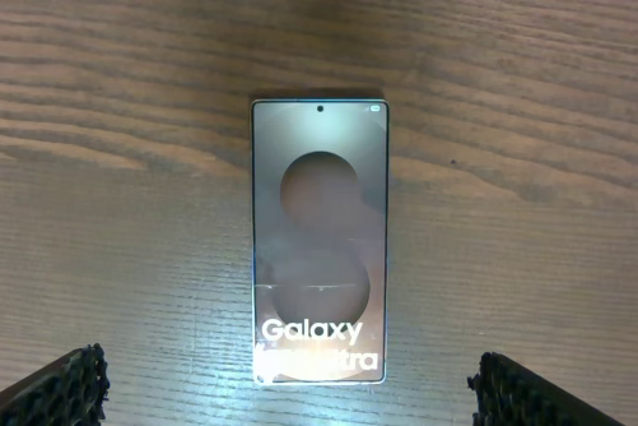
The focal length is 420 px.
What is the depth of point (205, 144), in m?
0.24
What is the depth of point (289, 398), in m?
0.25
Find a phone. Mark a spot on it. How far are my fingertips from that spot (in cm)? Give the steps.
Where the fingertips would meet: pixel (296, 376), depth ~ 9.5 cm
Phone: pixel (320, 139), depth ~ 23.0 cm
Ahead = object depth - fingertip depth = 23.0 - 9.5 = 13.5 cm
Right of the fingertips ~ 1.2 cm
Down from the fingertips ~ -8.4 cm
Distance = sqrt(ahead**2 + right**2 + down**2) = sqrt(13.5**2 + 1.2**2 + (-8.4)**2) = 15.9 cm
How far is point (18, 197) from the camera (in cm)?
23.3
